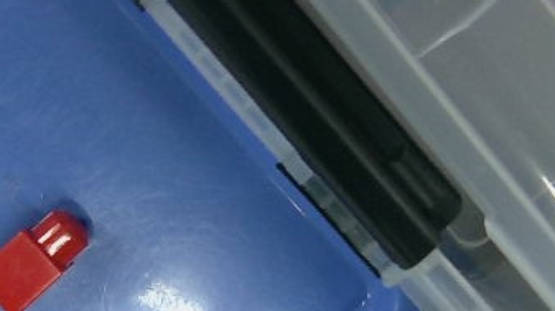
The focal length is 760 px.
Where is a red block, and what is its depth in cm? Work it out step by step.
Location: (35, 257)
Endpoints: (15, 237), (55, 281)
Size in the image = √((55 - 15)² + (281 - 237)²) = 59 px
Actual size ≈ 3.0 cm
Depth = focal length × actual size / size in the image = 760 × 3.0 / 59 = 38.6 cm
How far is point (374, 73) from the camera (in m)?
0.238
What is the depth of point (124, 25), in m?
0.405
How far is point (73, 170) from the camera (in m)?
0.417
